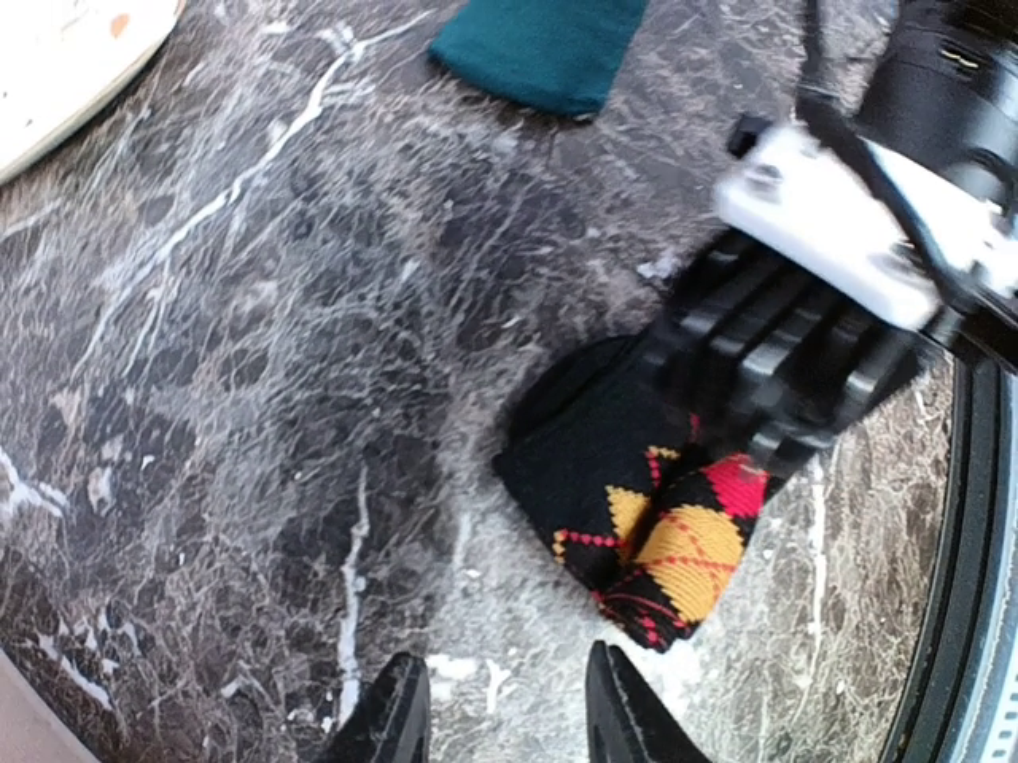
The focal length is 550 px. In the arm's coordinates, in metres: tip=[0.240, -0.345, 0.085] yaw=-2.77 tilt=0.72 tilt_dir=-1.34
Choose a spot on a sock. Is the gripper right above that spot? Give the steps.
Sock: pixel (546, 56)
Spot straight below the gripper: (477, 618)
Error right in the picture ≈ 0.031 m
Error up in the picture ≈ 0.229 m
Picture right, in the arm's axes = (cos(yaw), sin(yaw)) = (cos(-2.77), sin(-2.77)) = (-0.932, -0.363)
Picture up, in the arm's axes = (-sin(yaw), cos(yaw)) = (0.363, -0.932)
Move = error right · picture right + error up · picture up = 0.031 · (-0.932, -0.363) + 0.229 · (0.363, -0.932) = (0.054, -0.225) m
Goal = tip + move = (0.240, -0.345) + (0.054, -0.225) = (0.294, -0.570) m
Distance to move = √(0.054² + (-0.225)²) = 0.231 m
Lined up (within 0.02 m)? 0.231 ≥ 0.02, so no
